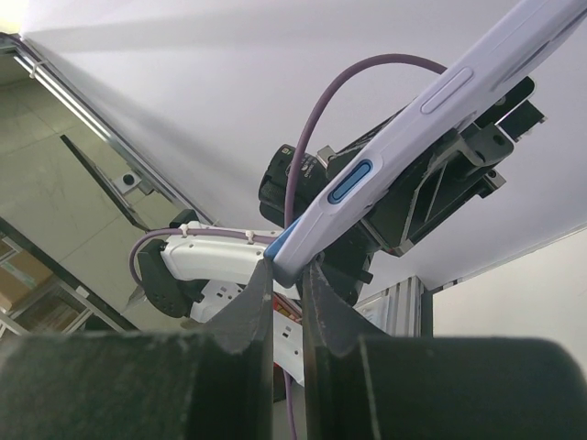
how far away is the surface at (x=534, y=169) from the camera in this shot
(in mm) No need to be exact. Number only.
574

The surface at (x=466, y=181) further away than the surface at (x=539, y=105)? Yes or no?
no

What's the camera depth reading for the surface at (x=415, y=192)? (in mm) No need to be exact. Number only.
151

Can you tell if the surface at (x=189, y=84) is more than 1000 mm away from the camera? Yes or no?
no

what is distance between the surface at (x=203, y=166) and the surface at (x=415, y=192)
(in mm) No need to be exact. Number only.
677

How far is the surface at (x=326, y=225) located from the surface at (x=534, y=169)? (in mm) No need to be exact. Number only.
588

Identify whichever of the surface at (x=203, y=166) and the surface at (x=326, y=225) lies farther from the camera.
surface at (x=203, y=166)

